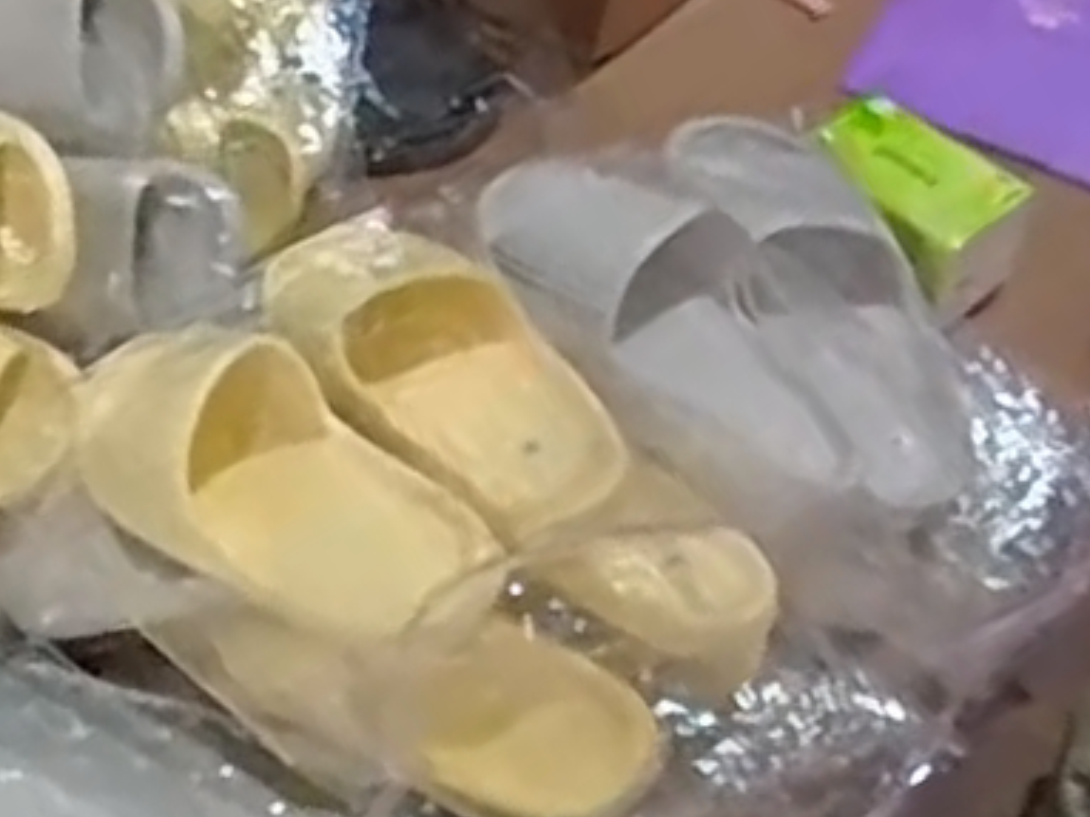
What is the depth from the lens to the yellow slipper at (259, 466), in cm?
73.9
